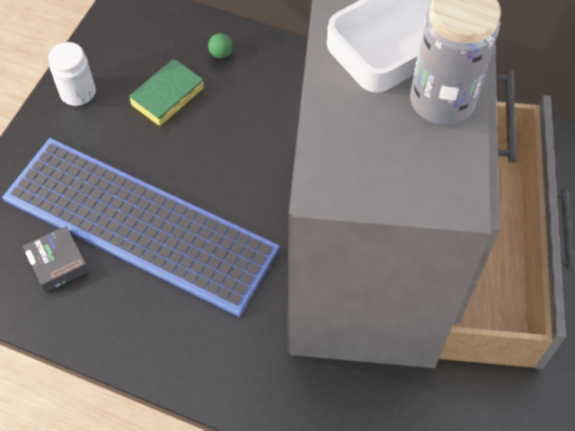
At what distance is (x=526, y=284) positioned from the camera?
4.424 feet

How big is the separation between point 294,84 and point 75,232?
0.455 metres

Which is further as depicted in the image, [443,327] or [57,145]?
[57,145]

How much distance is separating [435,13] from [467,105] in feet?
0.433

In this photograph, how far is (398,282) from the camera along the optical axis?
1062 mm

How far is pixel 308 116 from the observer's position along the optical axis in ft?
3.331

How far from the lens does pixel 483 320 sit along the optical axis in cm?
132.2

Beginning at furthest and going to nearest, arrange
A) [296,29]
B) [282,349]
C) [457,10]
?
[296,29] → [282,349] → [457,10]

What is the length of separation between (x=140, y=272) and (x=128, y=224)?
81 millimetres

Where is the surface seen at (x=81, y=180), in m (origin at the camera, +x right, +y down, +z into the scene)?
(-0.332, -0.056, 1.433)

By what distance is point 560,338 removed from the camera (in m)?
1.184

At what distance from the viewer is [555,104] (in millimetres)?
1866

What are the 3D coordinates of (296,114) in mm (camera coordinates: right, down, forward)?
(15, -173, 1520)

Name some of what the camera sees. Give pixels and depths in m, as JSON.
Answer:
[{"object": "keyboard", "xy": [144, 225], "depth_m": 1.392}, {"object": "jar", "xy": [72, 74], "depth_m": 1.455}]

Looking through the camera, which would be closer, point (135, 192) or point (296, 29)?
point (135, 192)

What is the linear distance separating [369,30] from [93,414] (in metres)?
1.332

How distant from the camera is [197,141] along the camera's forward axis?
149.2cm

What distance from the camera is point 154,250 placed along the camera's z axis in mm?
1370
